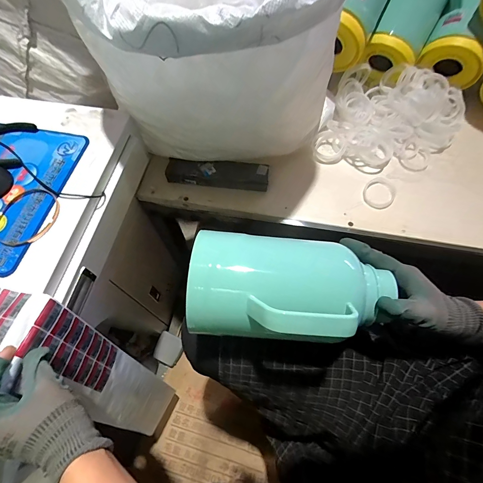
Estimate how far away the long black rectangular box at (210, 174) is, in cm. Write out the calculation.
Endpoints: (165, 169), (268, 178)
True size ≈ 20.1 cm
Size in the image = sqrt((268 - 165)^2 + (178 - 169)^2) = 103 px
Focal length ≈ 300 px
Depth = focal length * true size / size in the image = 300 * 20.1 / 103 = 58.5 cm
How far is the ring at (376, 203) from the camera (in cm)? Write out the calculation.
Endpoints: (361, 193), (395, 193)
True size ≈ 6.6 cm
Size in the image = 395 - 361 = 34 px
Depth = focal length * true size / size in the image = 300 * 6.6 / 34 = 58.2 cm
